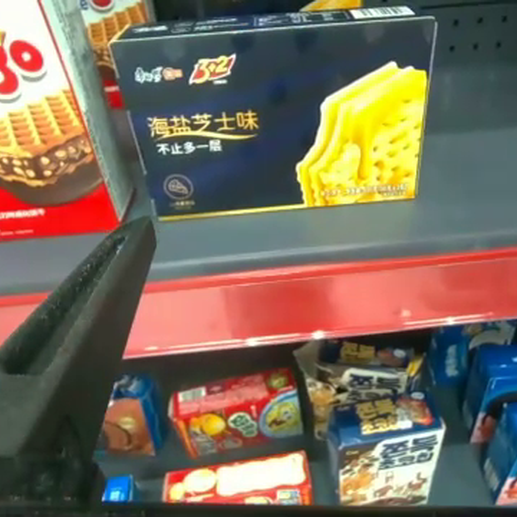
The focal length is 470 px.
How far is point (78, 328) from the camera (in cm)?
8.6
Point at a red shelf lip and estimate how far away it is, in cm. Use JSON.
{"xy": [343, 299], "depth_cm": 24.8}
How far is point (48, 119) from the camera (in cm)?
23.2
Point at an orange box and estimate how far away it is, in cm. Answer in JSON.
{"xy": [237, 411], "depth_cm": 53.9}
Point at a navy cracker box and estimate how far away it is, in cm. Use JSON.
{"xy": [276, 99], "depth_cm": 23.9}
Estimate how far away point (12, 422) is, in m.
0.068
